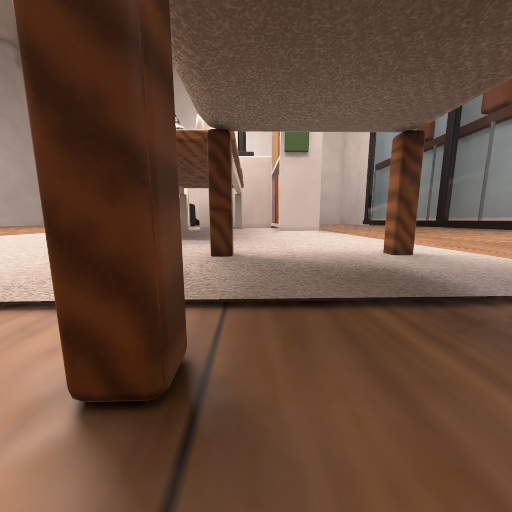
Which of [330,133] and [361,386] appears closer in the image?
[361,386]

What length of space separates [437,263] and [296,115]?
0.38 m

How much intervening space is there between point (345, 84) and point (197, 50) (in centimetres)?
20.5

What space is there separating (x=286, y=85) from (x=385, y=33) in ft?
0.43

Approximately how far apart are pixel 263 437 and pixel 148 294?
7.8 centimetres

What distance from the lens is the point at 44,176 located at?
9.4 centimetres

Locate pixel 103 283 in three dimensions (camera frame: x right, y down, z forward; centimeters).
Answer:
(-6.6, 1.2, 10.1)

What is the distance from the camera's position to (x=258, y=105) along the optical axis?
1.281 ft

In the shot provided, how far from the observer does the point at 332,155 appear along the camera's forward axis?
447.7 centimetres

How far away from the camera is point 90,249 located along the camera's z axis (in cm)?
9.8

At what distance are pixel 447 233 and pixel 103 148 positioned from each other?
189.8 cm

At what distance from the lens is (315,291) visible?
26.8 centimetres

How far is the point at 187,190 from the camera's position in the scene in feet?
9.70

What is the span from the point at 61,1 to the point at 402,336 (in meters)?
0.26

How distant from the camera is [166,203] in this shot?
0.374ft

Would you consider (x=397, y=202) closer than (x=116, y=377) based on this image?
No

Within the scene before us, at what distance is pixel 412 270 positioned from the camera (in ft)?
1.24

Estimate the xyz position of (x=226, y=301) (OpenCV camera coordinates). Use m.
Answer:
(-0.031, 0.048, 0.244)

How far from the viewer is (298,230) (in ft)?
5.66

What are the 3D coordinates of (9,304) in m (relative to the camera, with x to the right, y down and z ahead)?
(-0.267, 0.053, 0.252)

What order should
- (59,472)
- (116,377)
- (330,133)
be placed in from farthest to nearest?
(330,133) > (116,377) > (59,472)

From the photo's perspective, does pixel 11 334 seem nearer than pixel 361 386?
No

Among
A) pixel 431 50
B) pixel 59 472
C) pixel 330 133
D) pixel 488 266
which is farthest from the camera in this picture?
pixel 330 133
